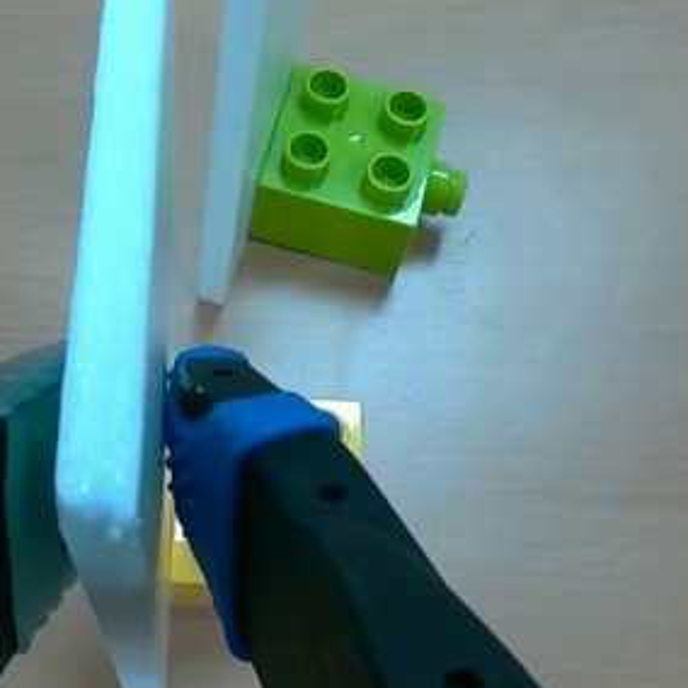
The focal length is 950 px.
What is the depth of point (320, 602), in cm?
7.7
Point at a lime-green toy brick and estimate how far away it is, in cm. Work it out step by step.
Location: (350, 180)
Opposite edges: (339, 259), (389, 85)
Size in the image = √((389 - 339)² + (259 - 85)²) = 181 px
Real size ≈ 3.8 cm
Depth = focal length · real size / size in the image = 950 · 3.8 / 181 = 19.9 cm
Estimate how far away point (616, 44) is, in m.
0.232
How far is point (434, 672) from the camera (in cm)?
6.4
